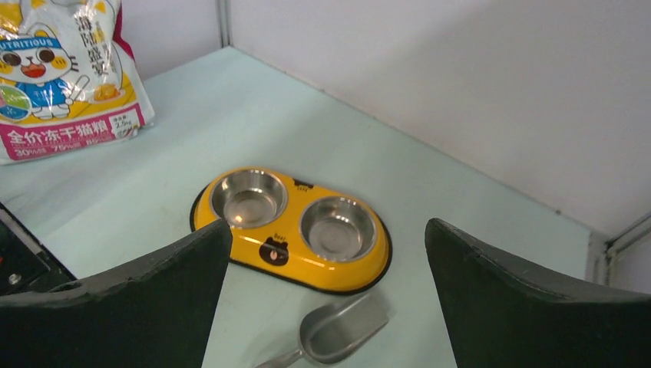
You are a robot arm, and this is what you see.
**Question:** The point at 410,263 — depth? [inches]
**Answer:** 23.8 inches

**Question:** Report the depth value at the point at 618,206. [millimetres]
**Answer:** 690 millimetres

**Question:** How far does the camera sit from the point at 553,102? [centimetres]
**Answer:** 65.2 centimetres

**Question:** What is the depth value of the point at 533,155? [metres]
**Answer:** 0.731 metres

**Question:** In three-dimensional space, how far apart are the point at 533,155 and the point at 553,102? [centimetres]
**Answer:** 12.7 centimetres

